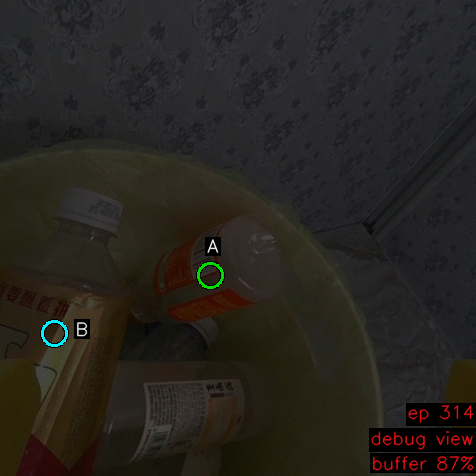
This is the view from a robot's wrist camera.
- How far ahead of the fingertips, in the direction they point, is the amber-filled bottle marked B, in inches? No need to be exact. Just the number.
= 3
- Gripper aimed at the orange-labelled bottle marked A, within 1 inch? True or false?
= false
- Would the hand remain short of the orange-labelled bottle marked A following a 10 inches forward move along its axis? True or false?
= false
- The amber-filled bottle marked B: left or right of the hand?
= left
